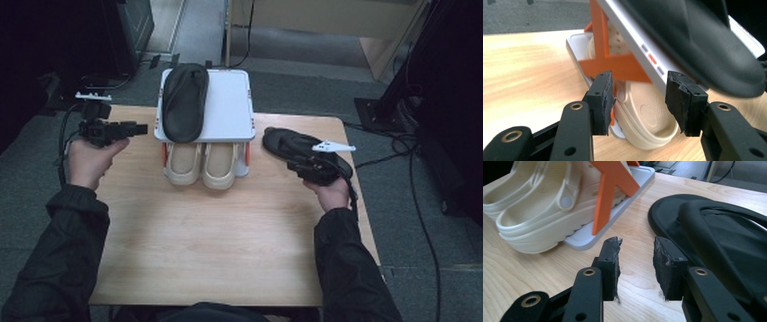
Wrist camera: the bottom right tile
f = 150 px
What depth does the camera see the orange brace at (612,191) at?
Answer:
0.225 m
Between the point at (612,171) and the cream clogs at (539,204), what's closest to the camera?
Answer:
The point at (612,171)
is the point at (699,314) closer than 0.13 m to the camera
Answer:
Yep
Give me the direct distance from the cream clogs at (539,204) to the orange brace at (612,191).
Answer:
0.128 m
